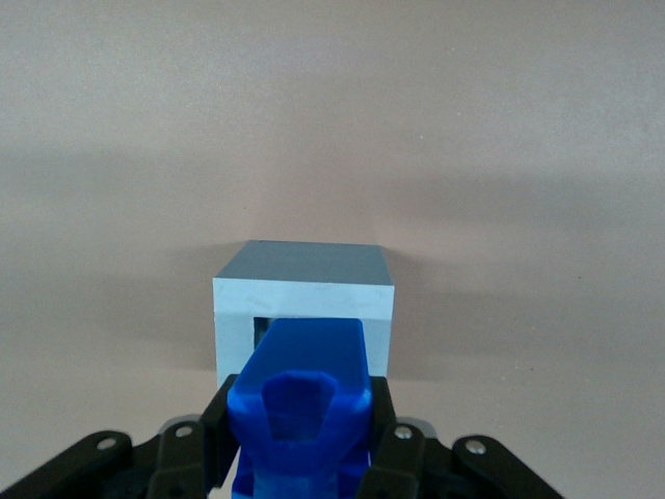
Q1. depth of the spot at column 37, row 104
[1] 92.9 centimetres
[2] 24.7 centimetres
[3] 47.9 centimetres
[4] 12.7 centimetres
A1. 2

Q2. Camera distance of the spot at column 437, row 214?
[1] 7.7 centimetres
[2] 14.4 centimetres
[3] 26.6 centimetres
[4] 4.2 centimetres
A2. 3

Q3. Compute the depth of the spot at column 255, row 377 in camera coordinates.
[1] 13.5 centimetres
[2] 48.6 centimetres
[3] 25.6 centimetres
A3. 1

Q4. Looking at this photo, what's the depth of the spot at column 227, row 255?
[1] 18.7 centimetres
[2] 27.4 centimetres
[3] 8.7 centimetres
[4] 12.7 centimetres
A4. 2

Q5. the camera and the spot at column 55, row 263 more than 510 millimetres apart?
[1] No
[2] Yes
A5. 1

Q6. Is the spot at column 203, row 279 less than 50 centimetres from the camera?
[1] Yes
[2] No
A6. 1

